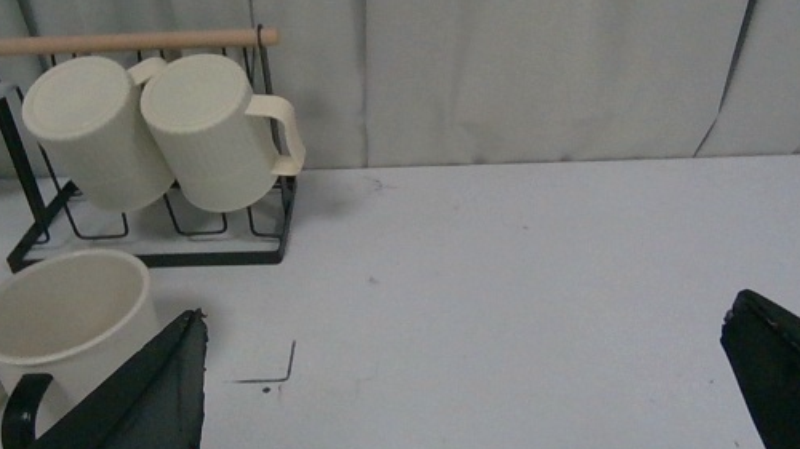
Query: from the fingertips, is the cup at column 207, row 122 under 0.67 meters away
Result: Yes.
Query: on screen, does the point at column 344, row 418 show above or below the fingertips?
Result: Below.
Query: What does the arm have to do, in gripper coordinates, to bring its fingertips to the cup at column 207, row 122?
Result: 0.130 meters left, 0.115 meters down and 0.308 meters forward.
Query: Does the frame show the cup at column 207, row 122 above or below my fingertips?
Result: Above.
